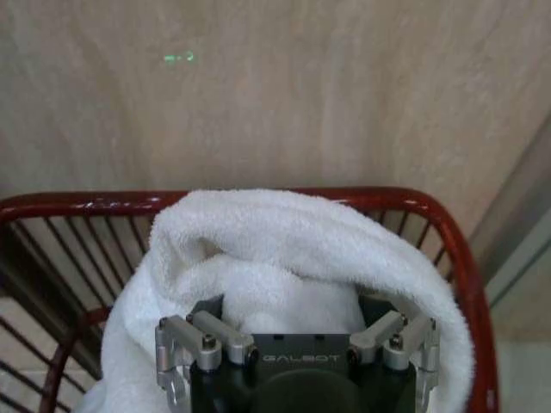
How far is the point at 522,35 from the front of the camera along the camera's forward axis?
20.8 cm
